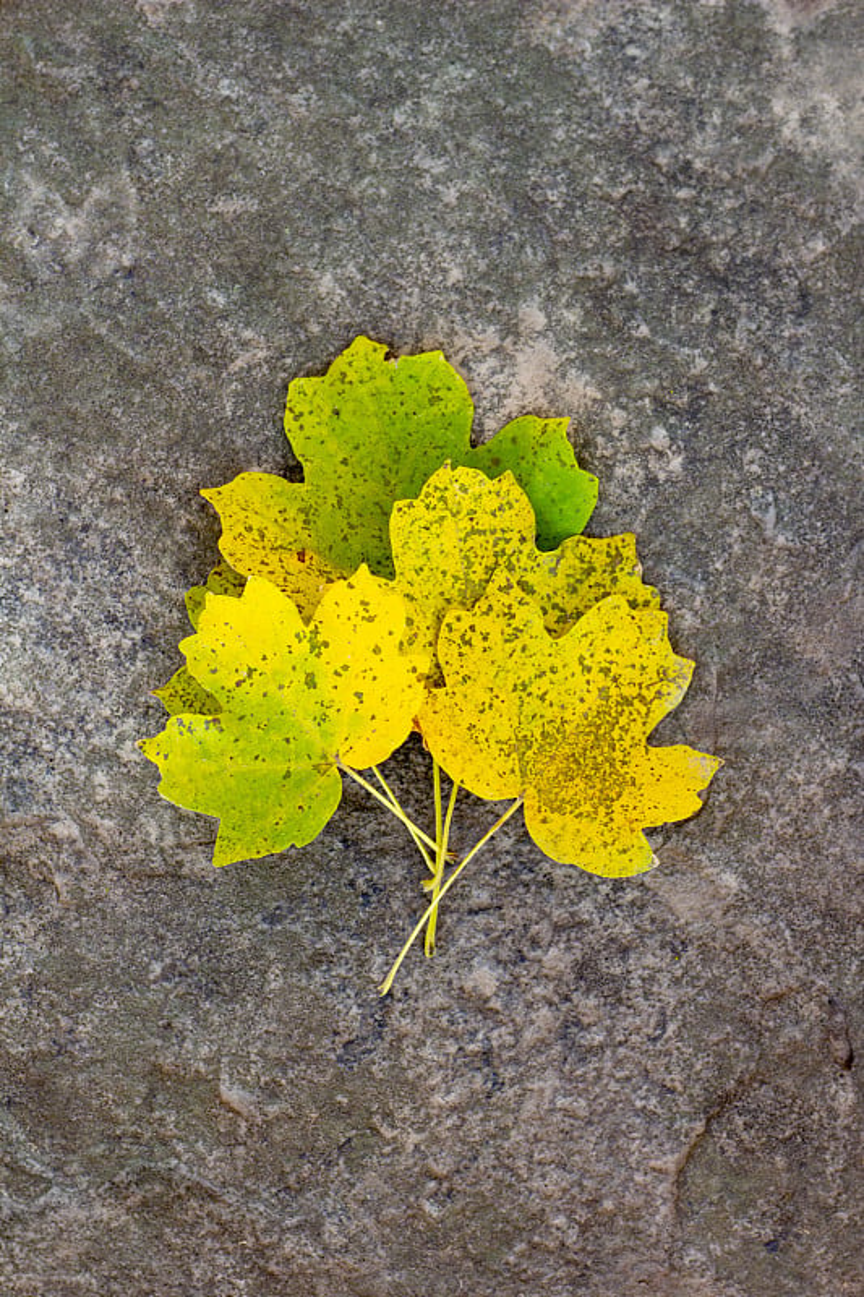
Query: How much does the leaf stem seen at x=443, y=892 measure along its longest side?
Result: 5.8 centimetres
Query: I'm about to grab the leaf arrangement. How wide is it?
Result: 13.1 centimetres
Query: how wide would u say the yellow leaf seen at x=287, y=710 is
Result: 6.4 centimetres
